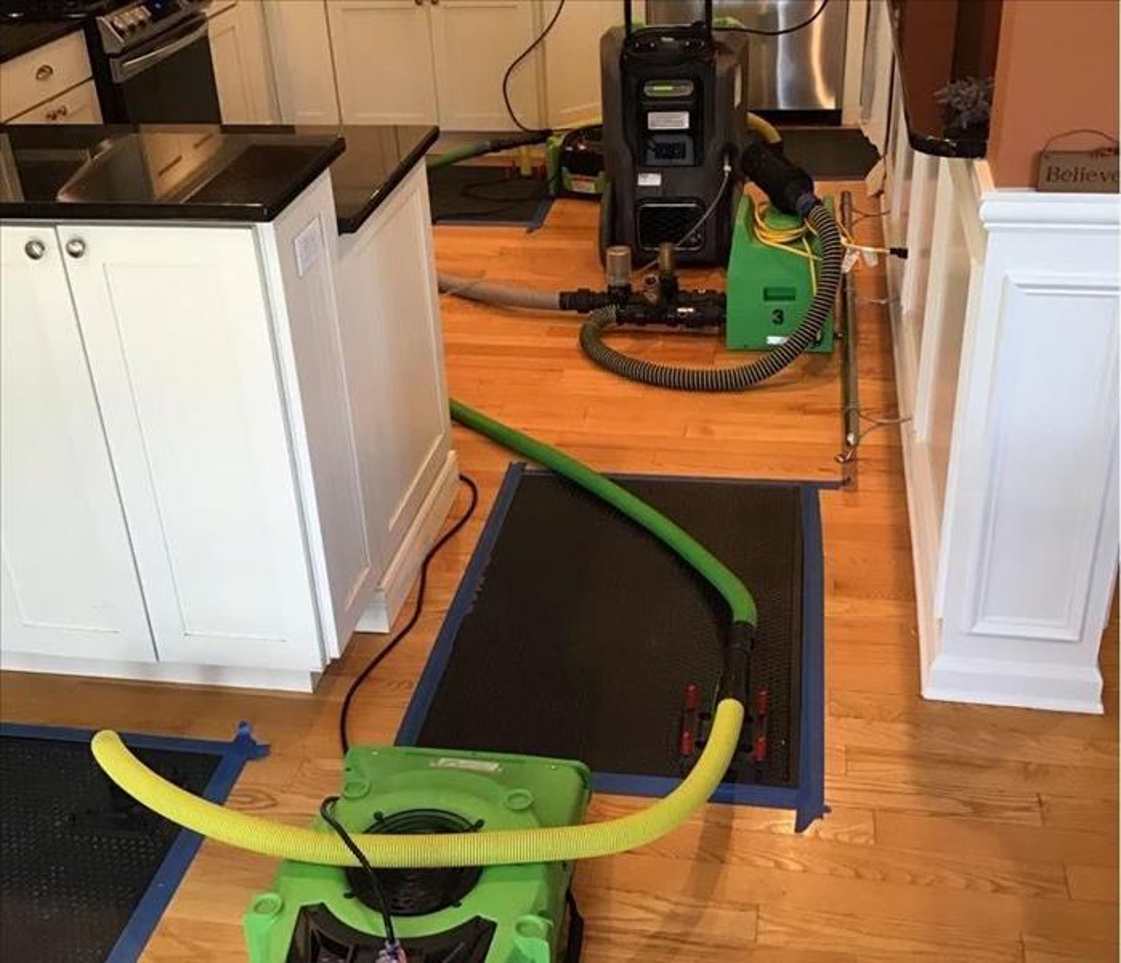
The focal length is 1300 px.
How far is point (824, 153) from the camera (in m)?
4.801
